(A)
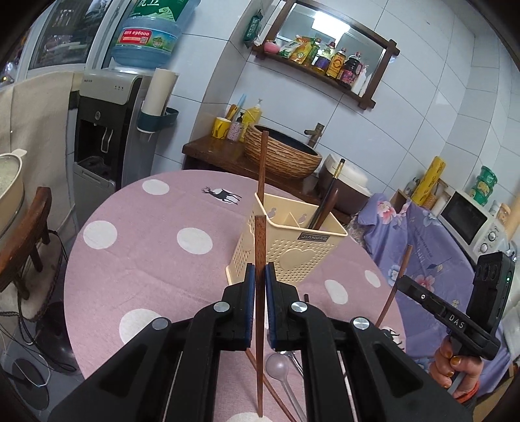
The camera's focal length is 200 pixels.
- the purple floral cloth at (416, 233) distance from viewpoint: 88 cm.
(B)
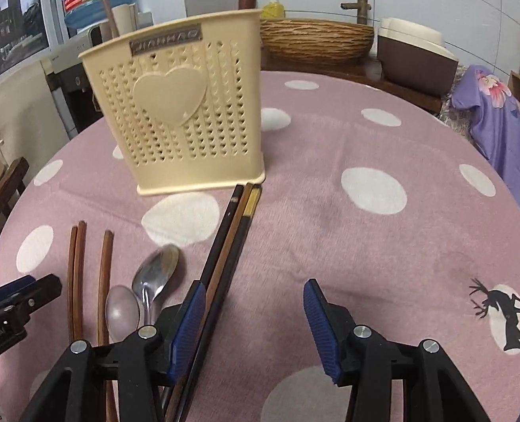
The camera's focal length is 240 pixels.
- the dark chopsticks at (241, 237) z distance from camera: 18 cm.
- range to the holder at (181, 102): 16 cm.
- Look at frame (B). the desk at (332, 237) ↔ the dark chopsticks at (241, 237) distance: 7 cm.
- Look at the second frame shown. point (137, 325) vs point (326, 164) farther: Point (326, 164).
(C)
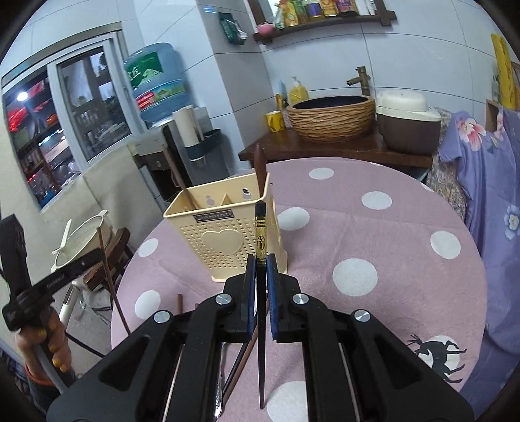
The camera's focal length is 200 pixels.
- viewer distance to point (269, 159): 82 cm.
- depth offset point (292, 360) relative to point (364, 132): -46 cm.
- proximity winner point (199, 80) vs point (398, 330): Point (398, 330).
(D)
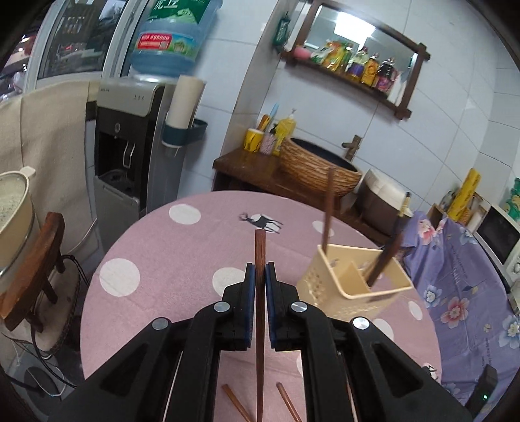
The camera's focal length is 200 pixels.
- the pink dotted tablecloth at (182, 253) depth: 32 cm.
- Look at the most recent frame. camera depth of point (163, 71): 47 cm.
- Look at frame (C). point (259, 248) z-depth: 12 cm.
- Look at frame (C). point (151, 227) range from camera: 105 cm.
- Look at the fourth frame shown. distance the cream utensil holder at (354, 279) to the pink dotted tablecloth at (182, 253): 27 cm.
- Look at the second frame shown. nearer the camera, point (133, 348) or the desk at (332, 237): Point (133, 348).
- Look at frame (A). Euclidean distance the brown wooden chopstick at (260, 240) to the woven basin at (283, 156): 70 cm.
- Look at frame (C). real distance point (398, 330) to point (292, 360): 14 cm.
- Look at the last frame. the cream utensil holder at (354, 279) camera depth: 22 cm.
